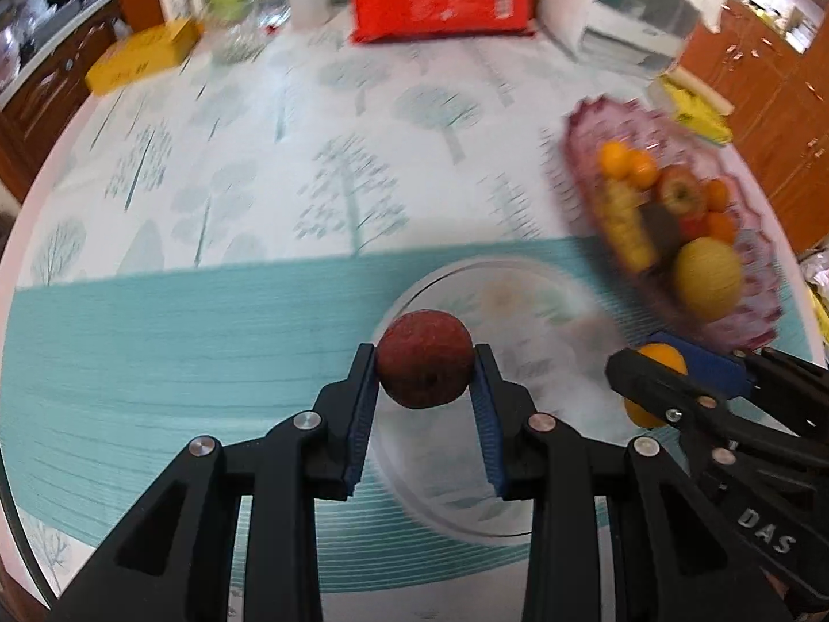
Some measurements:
Can I get the width of the dark round fruit at x=425, y=354? -> The true width of the dark round fruit at x=425, y=354 is 3.2 cm.
Depth-wise, the yellow tissue box at x=160, y=49 or the dark round fruit at x=425, y=354: which comes first? -> Depth-wise, of the yellow tissue box at x=160, y=49 and the dark round fruit at x=425, y=354, the nearer is the dark round fruit.
What is the Euclidean distance between the white appliance at x=620, y=28 and the yellow tissue box at x=160, y=49? -> A straight line from the white appliance at x=620, y=28 to the yellow tissue box at x=160, y=49 would be 68.5 cm long.
